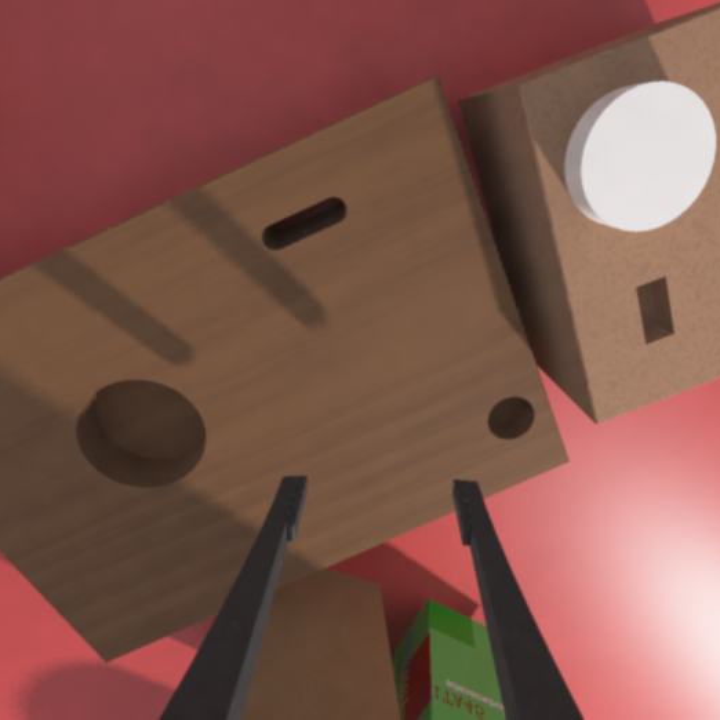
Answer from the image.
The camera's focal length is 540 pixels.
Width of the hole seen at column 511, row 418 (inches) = 0.6
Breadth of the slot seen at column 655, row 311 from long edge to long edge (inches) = 0.3
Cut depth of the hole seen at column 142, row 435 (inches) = 0.7
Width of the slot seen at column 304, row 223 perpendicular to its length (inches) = 0.3
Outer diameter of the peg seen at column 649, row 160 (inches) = 1.3
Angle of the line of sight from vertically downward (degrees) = 23
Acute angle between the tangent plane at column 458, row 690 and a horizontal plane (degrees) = 90
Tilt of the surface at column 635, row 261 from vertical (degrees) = 90
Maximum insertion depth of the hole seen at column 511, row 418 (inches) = 0.4
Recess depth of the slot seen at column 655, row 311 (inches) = 0.3
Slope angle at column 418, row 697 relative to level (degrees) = 78
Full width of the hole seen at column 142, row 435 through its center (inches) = 1.5
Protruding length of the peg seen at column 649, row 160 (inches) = 0.4
